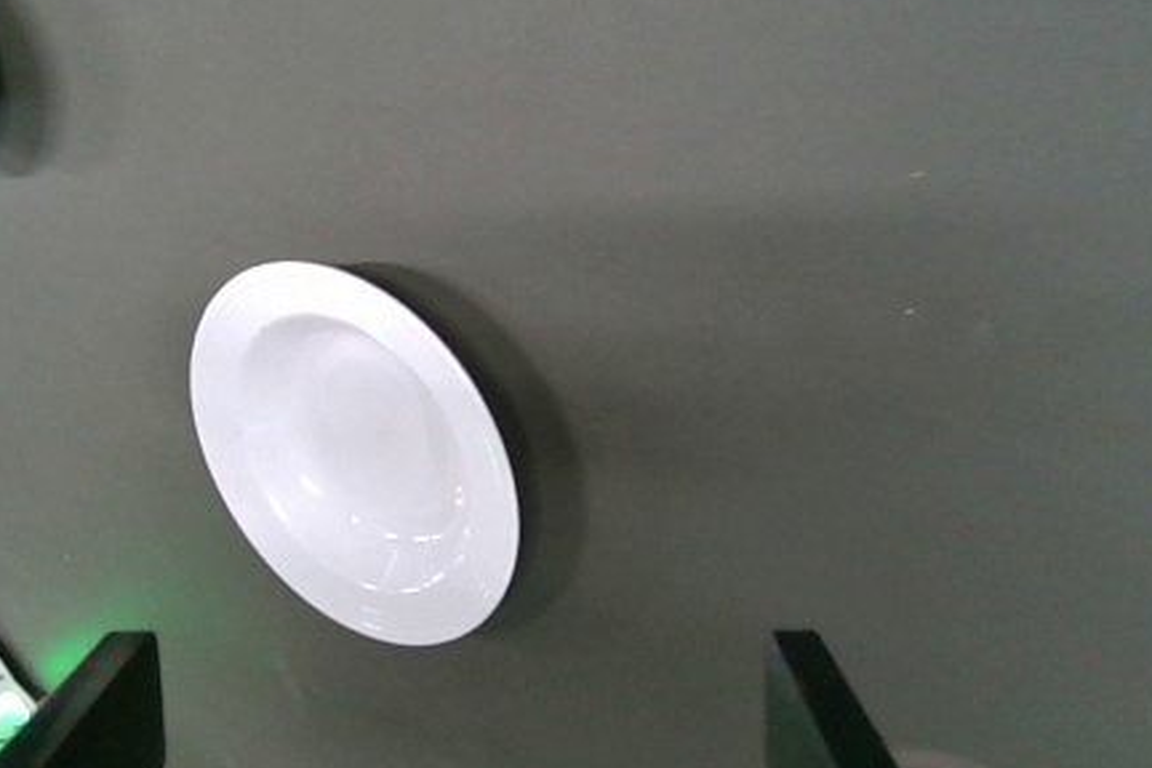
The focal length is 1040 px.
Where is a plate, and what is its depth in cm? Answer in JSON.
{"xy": [353, 446], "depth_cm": 57.0}
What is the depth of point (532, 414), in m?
0.51
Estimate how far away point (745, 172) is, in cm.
40.7
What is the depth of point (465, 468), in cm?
51.2
